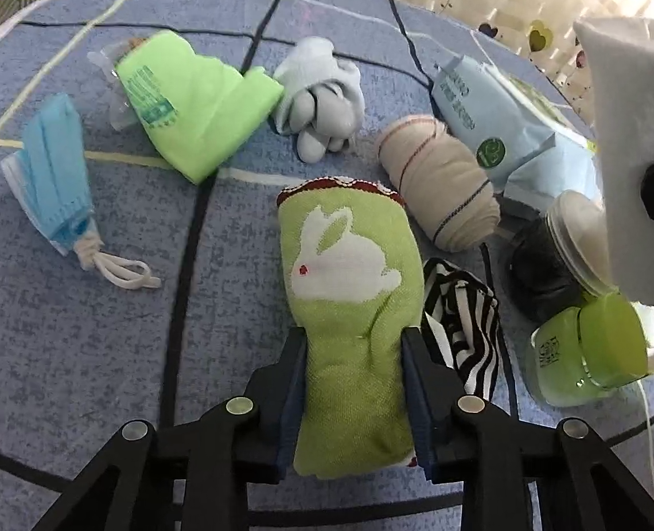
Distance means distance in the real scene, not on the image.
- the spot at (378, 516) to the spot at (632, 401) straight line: 228 mm
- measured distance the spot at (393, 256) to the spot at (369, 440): 65 mm
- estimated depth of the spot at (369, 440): 99 mm
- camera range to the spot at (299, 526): 106 mm
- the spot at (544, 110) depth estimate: 198 mm
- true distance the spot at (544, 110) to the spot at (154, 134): 250 mm
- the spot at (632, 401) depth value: 183 mm
